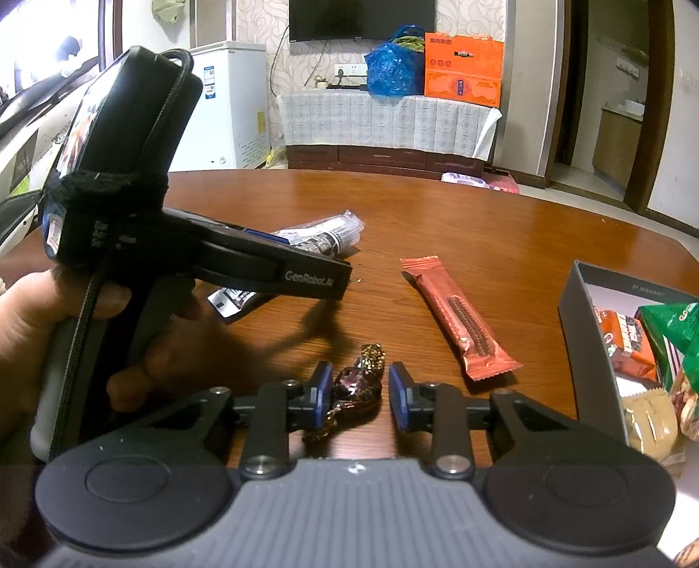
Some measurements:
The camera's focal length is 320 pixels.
Pixel (613,418) appears at a camera distance of 112 mm.
Measured from the camera, pixel (588,340) is 161 mm away.
Of the two, pixel (548,261) and pixel (610,296), the farther is pixel (548,261).
In camera coordinates, pixel (380,126) has a depth of 1649 mm.
Between pixel (288,337) and pixel (455,121), the more distant from the lens is pixel (455,121).
